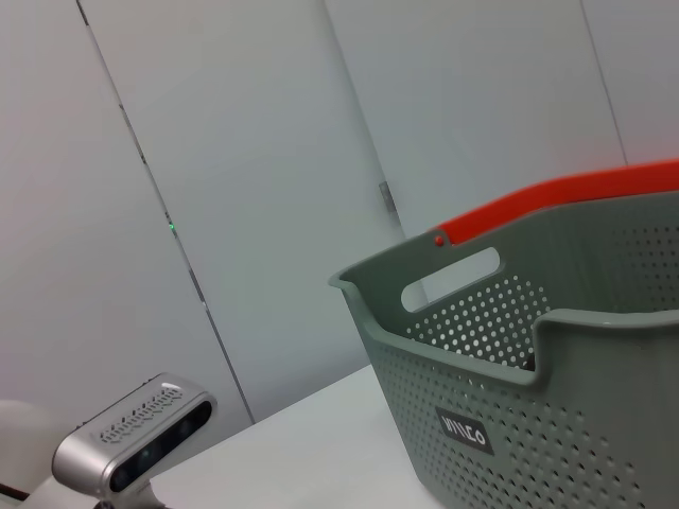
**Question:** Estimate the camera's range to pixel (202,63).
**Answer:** Estimated at 0.826 m.

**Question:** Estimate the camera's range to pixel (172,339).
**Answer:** Estimated at 0.854 m.

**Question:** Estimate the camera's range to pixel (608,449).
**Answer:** Estimated at 0.288 m.

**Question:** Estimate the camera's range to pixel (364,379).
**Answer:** Estimated at 0.861 m.

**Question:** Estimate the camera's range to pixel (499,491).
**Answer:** Estimated at 0.398 m.

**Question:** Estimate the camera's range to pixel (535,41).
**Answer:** Estimated at 0.608 m.

